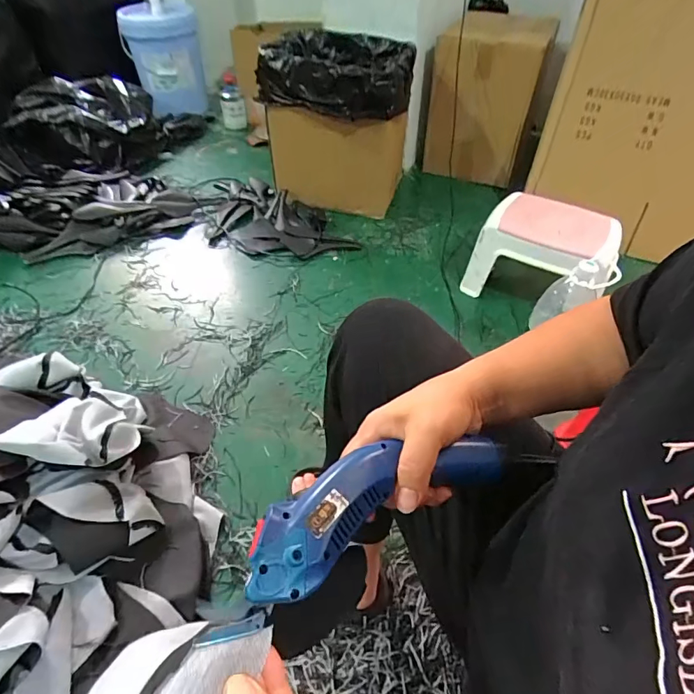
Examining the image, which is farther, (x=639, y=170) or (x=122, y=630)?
(x=639, y=170)

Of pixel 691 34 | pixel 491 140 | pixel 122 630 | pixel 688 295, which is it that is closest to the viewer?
pixel 688 295

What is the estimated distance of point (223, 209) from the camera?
139.7 cm

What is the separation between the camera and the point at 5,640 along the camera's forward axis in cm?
52.3

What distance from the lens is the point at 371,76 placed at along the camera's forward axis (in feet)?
3.619

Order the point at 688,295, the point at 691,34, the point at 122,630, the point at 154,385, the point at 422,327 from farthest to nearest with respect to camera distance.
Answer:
the point at 691,34 > the point at 154,385 > the point at 122,630 > the point at 422,327 > the point at 688,295

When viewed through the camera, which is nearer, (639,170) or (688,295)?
(688,295)

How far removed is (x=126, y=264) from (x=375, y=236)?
70.1cm

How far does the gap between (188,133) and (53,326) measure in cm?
95.1

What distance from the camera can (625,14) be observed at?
1.113 m

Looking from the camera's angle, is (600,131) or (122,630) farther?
(600,131)

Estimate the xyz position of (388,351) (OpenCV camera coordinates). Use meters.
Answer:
(0.046, 0.005, 0.497)

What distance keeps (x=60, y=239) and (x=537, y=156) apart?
1.350m

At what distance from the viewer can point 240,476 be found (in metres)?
0.828

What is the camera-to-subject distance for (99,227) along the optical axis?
4.147ft

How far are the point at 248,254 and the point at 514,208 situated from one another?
2.299 feet

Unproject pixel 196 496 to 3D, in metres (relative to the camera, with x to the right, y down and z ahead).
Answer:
(-0.263, 0.261, 0.788)

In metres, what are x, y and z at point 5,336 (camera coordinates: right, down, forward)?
(-0.789, -0.025, 1.040)

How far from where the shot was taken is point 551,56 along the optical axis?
1392 millimetres

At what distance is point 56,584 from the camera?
24.96 inches

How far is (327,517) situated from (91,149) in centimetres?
164.3

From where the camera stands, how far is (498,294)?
1.173 m

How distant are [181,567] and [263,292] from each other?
67.1 centimetres
